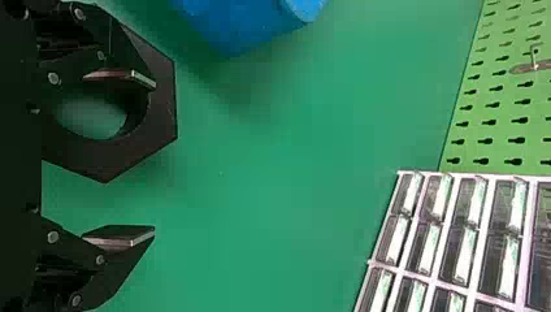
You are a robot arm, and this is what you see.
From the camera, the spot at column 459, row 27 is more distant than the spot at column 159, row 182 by 46.7 centimeters.
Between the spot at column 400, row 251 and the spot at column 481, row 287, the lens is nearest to the spot at column 481, row 287.
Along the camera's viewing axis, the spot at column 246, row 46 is 21.6 centimeters out.
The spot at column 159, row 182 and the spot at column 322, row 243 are 22.0 centimeters apart.
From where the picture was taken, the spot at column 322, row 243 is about 35.3 centimeters away.
